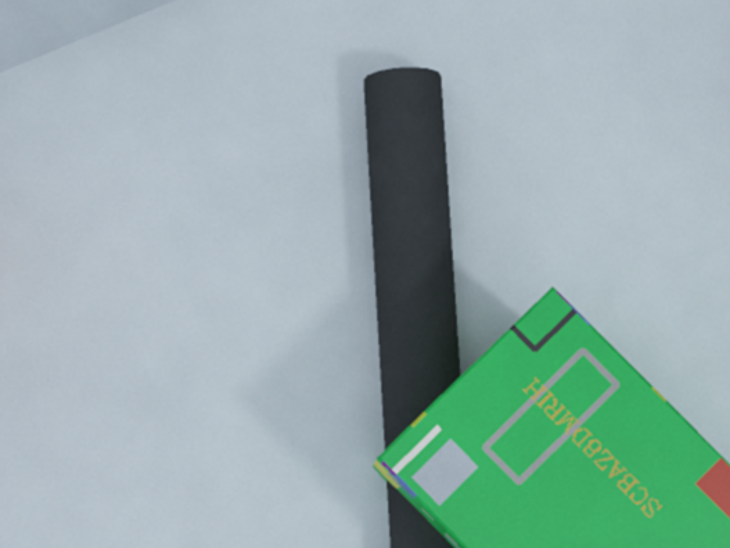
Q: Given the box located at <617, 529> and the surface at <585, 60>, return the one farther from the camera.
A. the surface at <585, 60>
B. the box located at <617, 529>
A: A. the surface at <585, 60>
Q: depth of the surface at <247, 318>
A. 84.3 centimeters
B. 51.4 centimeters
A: B. 51.4 centimeters
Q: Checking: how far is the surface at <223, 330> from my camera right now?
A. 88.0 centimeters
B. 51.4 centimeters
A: B. 51.4 centimeters
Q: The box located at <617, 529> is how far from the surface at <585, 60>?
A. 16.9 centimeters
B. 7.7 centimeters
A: A. 16.9 centimeters
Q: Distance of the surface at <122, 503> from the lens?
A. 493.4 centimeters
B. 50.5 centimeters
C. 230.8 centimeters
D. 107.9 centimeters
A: B. 50.5 centimeters
